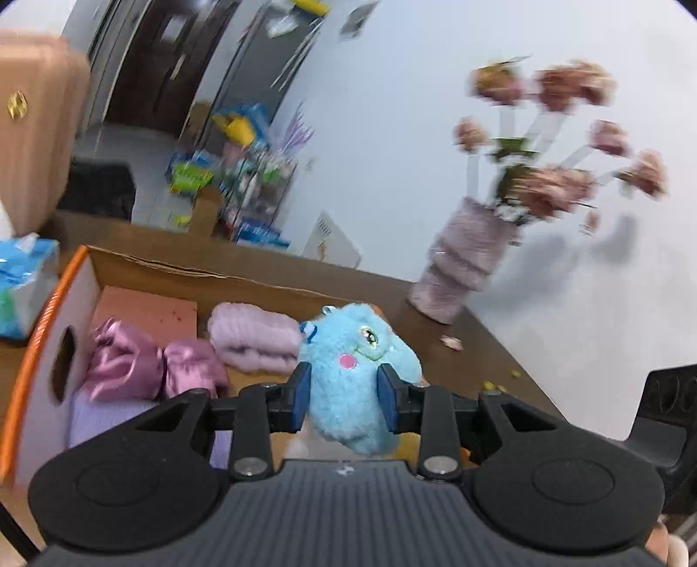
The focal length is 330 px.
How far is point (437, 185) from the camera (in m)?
0.970
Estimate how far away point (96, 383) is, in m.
0.169
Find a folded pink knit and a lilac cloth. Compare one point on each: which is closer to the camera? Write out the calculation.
Folded pink knit: pixel (257, 336), depth ~ 30.1 cm
Lilac cloth: pixel (100, 419), depth ~ 15.3 cm
Depths: 15.3 < 30.1
Closer to the camera: lilac cloth
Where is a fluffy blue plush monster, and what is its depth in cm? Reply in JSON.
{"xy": [353, 371], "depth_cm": 14.7}
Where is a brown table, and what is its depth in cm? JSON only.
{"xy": [492, 349], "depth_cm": 65.1}
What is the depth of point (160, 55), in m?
2.792
